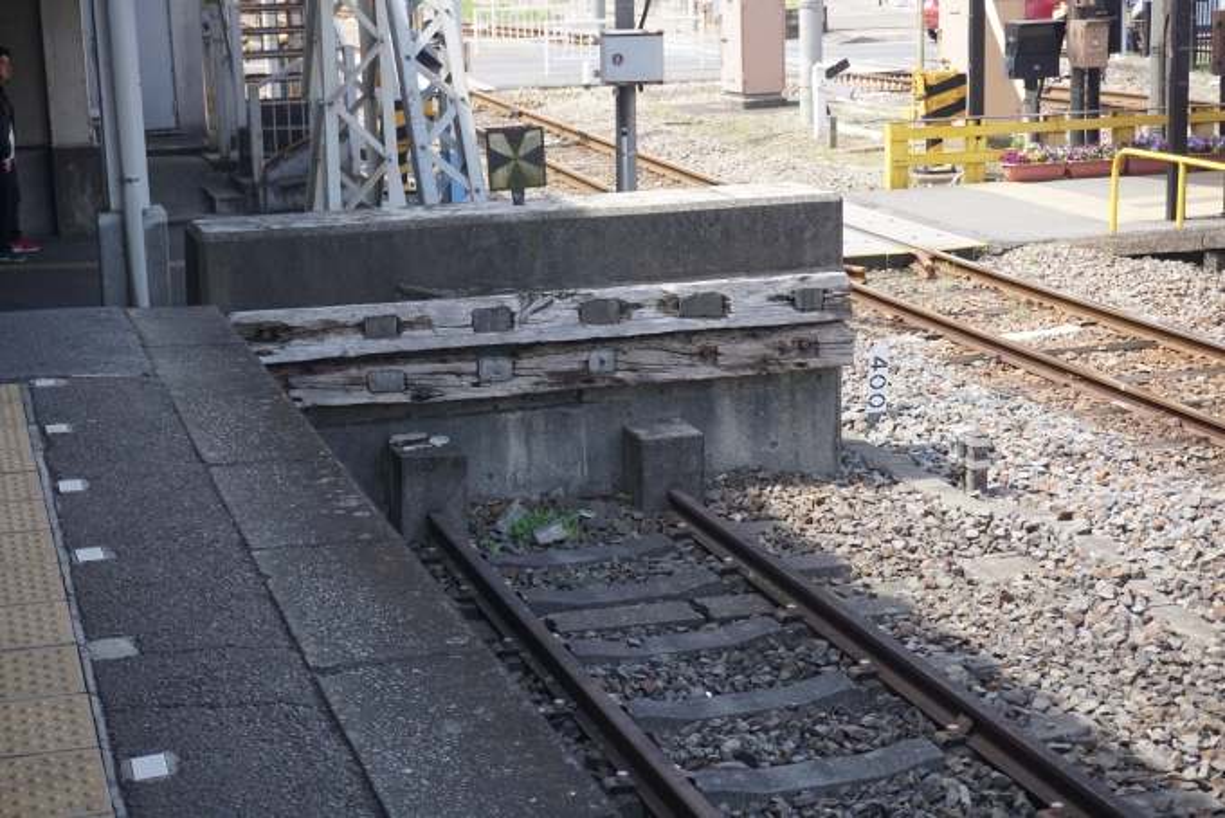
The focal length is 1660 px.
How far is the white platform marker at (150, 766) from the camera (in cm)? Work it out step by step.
Edge pixels: (130, 770), (168, 763)
Physical size across the view: about 8.9 cm
Apparent size = sqrt((168 - 130)^2 + (770 - 763)^2) = 39 px
Depth = focal length * physical size / apparent size = 1660 * 8.9 / 39 = 378.8 cm
